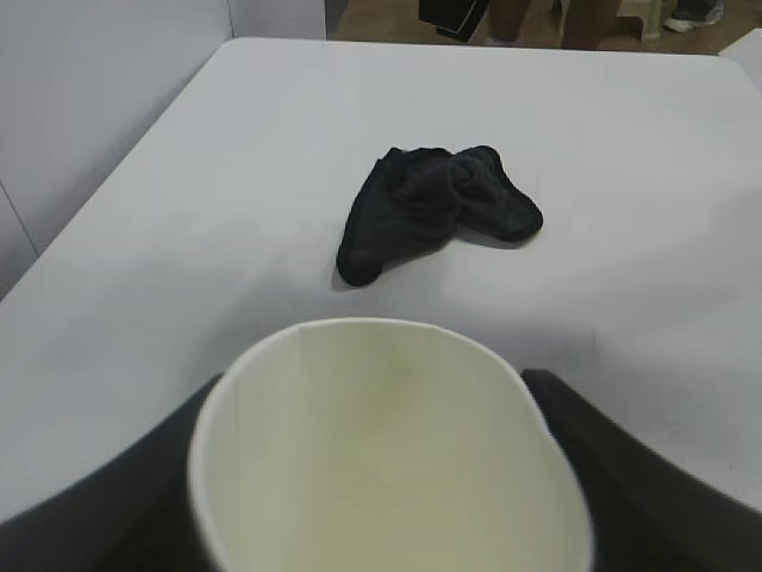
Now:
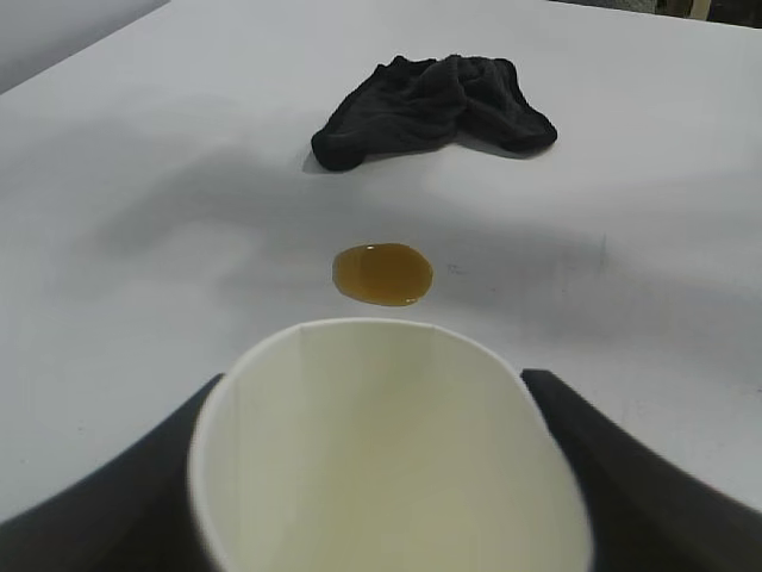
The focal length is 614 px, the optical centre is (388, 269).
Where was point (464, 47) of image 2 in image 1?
[446, 115]
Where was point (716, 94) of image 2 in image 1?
[676, 145]
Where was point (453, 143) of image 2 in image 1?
[454, 238]
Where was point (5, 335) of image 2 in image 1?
hidden
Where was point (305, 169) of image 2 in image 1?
[333, 288]
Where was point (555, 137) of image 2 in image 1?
[541, 222]
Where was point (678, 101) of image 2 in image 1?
[643, 159]
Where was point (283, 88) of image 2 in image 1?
[294, 191]
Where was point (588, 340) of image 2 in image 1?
hidden
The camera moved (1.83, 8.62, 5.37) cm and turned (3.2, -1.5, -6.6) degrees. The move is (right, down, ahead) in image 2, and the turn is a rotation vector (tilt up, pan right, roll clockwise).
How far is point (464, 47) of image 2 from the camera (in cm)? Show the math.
Match in image 1: (446, 115)
Lens distortion: small
With the camera's turn undone = (446, 115) rotated by (-3.2, 1.5, 6.6) degrees = (477, 159)
Shift in y = 159 − 47 = 112 px
Pixels from centre = 159 − 269 = -110 px
Depth = (focal length × move down − pixels from centre × move ahead) / shift = (614 × 8.62 − (-110) × 5.37) / 112 = (5292.68 − (-590.7)) / 112 = 5883.38 / 112 = 52.5 cm
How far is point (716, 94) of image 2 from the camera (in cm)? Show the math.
Match in image 1: (676, 145)
Lens distortion: small
With the camera's turn undone = (676, 145) rotated by (-3.2, 1.5, 6.6) degrees = (704, 214)
Shift in y = 214 − 94 = 120 px
Pixels from centre = 214 − 269 = -55 px
Depth = (focal length × move down − pixels from centre × move ahead) / shift = (614 × 8.62 − (-55) × 5.37) / 120 = (5292.68 − (-295.35)) / 120 = 5588.03 / 120 = 46.6 cm
